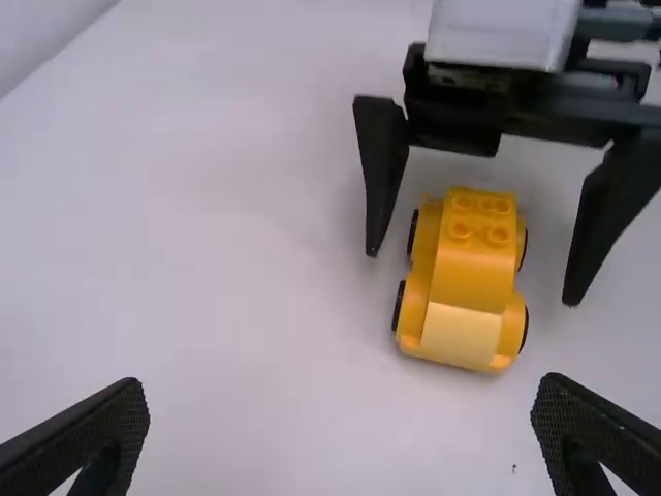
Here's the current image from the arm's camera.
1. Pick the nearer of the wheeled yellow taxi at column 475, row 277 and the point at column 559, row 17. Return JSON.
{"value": "point at column 559, row 17"}
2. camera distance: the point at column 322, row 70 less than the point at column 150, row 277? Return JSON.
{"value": false}
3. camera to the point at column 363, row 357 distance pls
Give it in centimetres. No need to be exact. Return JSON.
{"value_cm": 21}
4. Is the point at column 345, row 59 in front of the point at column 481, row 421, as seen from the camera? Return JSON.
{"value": false}
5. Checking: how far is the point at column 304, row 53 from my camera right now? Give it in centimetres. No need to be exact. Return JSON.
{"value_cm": 37}
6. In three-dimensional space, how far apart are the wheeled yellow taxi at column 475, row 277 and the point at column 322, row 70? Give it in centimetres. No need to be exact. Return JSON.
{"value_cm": 26}
